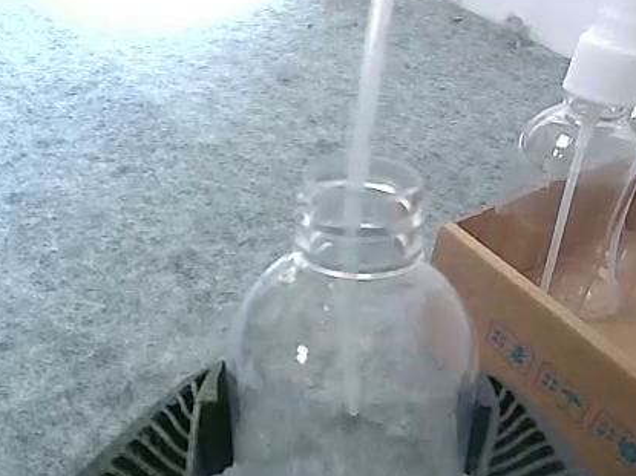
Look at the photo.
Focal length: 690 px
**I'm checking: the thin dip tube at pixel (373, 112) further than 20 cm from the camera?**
yes

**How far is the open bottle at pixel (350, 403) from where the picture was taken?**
Roughly 11.4 cm from the viewpoint.

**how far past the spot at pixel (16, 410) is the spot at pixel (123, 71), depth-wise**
Close to 21.6 cm.

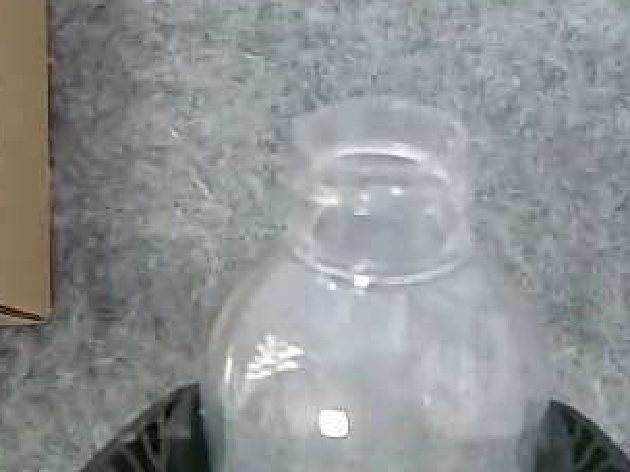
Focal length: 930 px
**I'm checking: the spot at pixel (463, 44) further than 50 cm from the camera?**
no

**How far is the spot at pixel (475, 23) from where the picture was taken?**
Roughly 28.1 cm from the viewpoint.

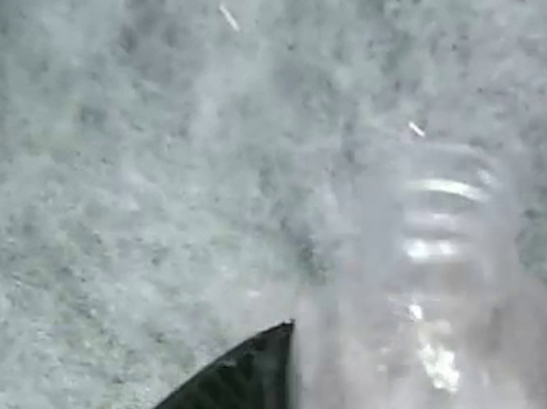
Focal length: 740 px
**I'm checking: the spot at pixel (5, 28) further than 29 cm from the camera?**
no

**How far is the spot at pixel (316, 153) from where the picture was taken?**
Roughly 13.1 cm from the viewpoint.

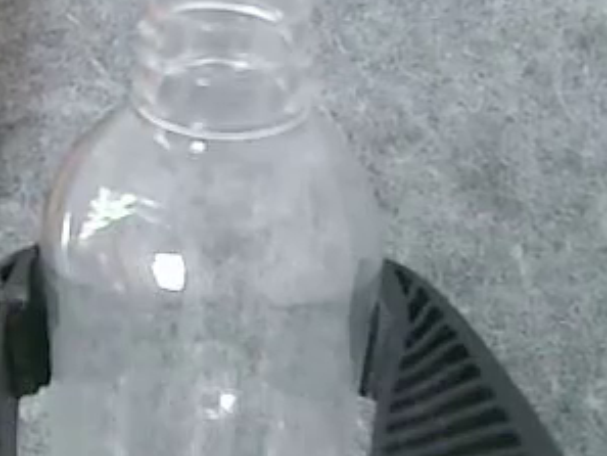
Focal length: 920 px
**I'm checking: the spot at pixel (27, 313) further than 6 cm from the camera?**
yes

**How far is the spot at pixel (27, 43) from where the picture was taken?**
Roughly 26.3 cm from the viewpoint.

